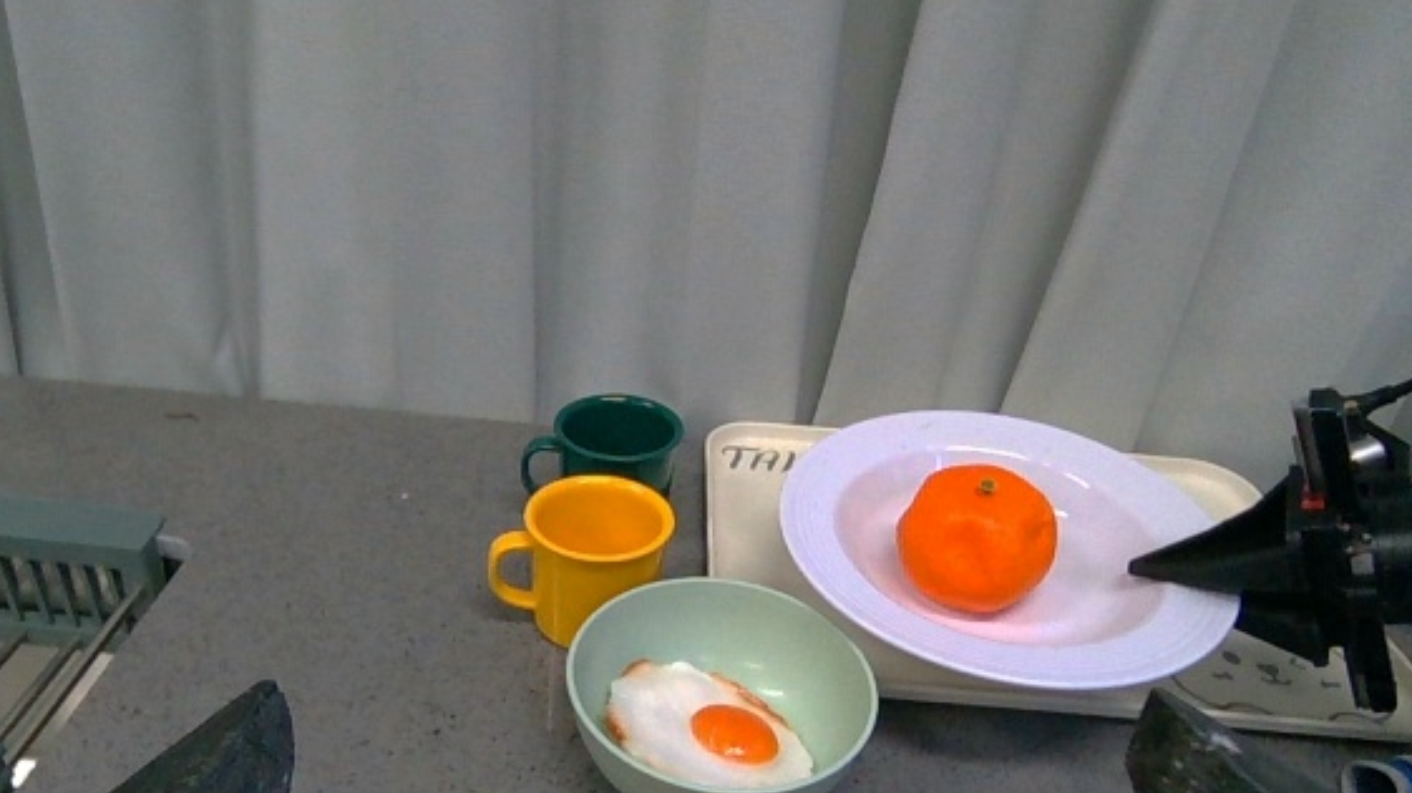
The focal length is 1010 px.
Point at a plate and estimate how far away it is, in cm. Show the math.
Pixel: (1096, 628)
Edge pixels: (784, 494), (1236, 607)
Size in the image = √((1236 - 784)² + (607 - 494)²) = 466 px
True size ≈ 20.5 cm
Depth = focal length × true size / size in the image = 1010 × 20.5 / 466 = 44.4 cm
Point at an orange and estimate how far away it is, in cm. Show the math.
Pixel: (977, 534)
Edge pixels: (914, 497), (1039, 580)
Size in the image = √((1039 - 914)² + (580 - 497)²) = 150 px
True size ≈ 7.0 cm
Depth = focal length × true size / size in the image = 1010 × 7.0 / 150 = 47.1 cm
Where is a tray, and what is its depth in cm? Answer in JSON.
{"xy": [1252, 686], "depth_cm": 54.4}
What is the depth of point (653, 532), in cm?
53.4
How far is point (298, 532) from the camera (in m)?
0.623
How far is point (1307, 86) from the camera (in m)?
0.574
